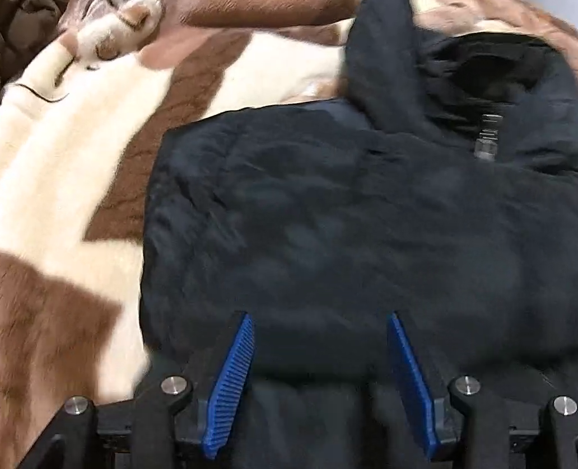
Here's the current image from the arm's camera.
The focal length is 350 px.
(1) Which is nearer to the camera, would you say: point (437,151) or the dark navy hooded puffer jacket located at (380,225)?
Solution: dark navy hooded puffer jacket located at (380,225)
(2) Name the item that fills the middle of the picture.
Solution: A folded dark jacket
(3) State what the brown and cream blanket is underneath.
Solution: The blanket is under the dark folded jacket.
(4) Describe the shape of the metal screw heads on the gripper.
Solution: Round
